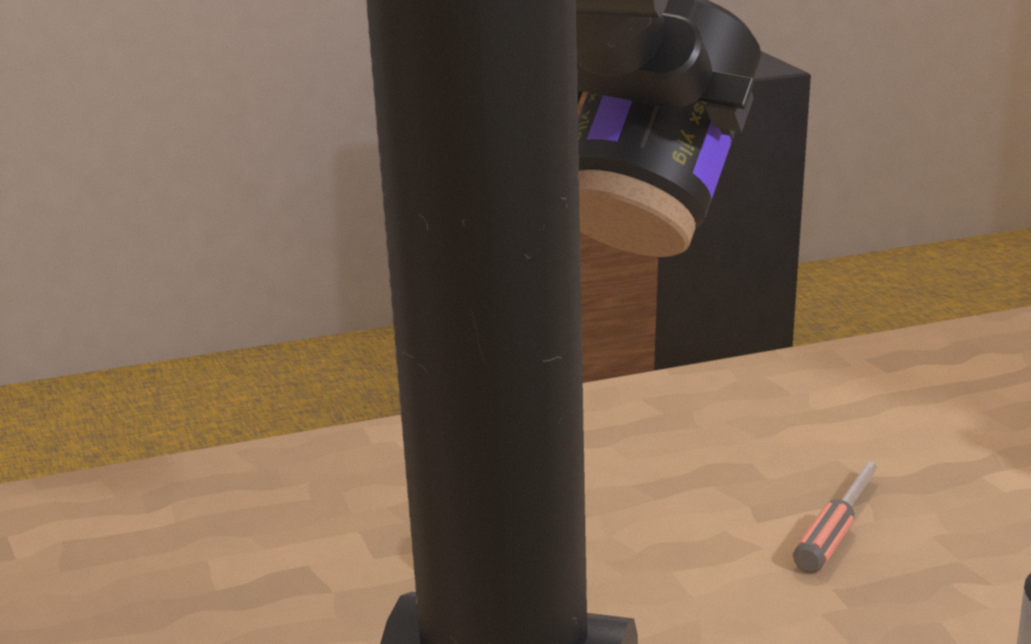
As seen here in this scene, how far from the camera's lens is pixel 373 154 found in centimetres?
387.0

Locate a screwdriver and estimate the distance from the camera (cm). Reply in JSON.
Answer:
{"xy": [830, 526], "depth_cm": 129.1}

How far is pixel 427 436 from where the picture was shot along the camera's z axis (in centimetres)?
69.2

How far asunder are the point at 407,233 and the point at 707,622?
0.64m

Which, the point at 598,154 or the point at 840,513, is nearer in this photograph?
the point at 598,154

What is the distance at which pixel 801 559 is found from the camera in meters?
1.27

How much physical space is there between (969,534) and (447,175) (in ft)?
2.65

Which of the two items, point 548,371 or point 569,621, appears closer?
point 548,371

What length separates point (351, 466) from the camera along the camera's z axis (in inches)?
55.93

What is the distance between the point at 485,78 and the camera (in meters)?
0.60

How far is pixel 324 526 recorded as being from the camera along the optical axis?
1.33 m

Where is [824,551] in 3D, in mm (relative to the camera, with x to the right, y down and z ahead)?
(208, 155, 1270)

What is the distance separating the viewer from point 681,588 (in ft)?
4.13

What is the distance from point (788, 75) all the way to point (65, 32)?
53.08 inches

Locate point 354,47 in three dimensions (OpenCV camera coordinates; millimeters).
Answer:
(-323, -549, 3770)

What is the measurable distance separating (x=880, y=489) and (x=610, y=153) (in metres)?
0.47

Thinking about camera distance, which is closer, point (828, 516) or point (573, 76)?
point (573, 76)

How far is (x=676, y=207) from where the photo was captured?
1.04 metres
